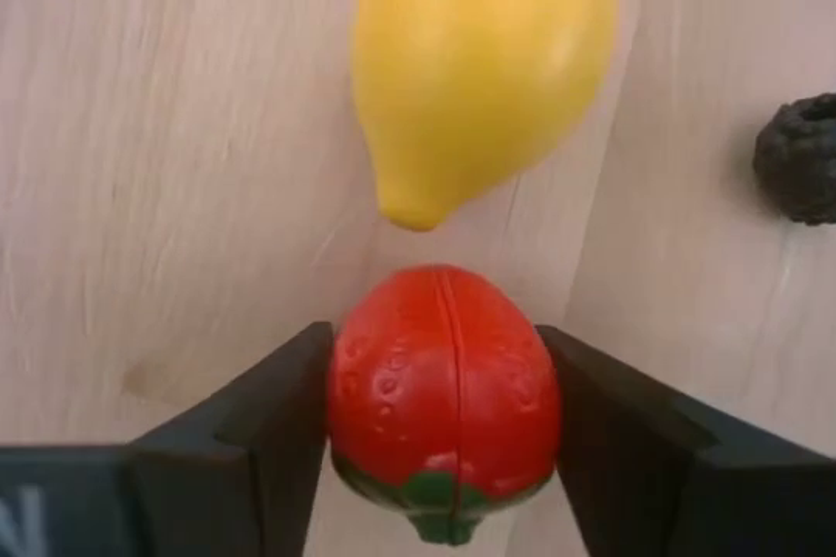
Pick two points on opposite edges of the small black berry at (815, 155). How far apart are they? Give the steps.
Actual size ≈ 2.7 cm
Endpoints: (815, 96), (815, 225)
Size in the image = 225 - 96 = 129 px
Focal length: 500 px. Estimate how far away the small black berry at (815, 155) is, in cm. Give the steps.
Distance = focal length × actual size / size in the image = 500 × 2.7 / 129 = 10.5 cm
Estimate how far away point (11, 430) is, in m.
0.111
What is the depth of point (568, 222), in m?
0.115
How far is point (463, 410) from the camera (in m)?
0.076
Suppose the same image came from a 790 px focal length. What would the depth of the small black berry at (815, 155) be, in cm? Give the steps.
Distance = focal length × actual size / size in the image = 790 × 2.7 / 129 = 16.5 cm
